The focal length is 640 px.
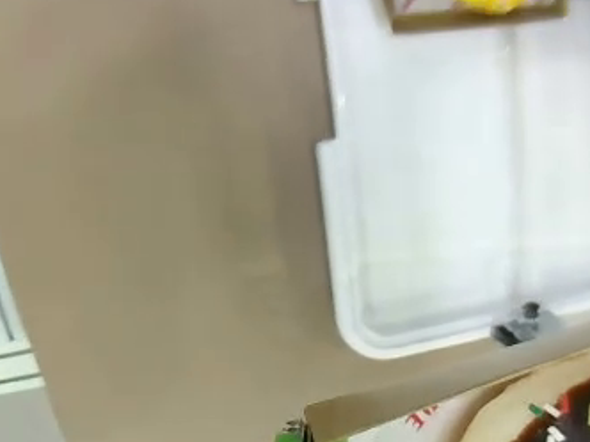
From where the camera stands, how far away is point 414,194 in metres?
0.484

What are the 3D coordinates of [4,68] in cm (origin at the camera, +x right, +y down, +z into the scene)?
(-20.1, -11.1, 41.2)

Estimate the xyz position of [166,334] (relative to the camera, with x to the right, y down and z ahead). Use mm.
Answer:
(-101, 88, 489)

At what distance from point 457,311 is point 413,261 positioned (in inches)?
2.38

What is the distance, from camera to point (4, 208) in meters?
0.439

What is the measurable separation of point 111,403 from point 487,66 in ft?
1.313

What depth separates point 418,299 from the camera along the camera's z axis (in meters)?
0.508

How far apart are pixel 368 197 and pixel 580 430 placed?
0.318 meters

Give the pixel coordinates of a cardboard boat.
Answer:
(475,391)

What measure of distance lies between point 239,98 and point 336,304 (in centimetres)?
16.8

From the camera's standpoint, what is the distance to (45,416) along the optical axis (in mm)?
1525

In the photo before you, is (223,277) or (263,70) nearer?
(263,70)

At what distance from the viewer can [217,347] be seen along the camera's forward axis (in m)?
0.500

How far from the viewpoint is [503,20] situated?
1.412 feet

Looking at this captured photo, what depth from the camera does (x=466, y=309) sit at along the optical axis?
0.515 metres

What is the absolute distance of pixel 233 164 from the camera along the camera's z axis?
0.462 m

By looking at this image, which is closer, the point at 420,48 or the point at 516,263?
the point at 420,48
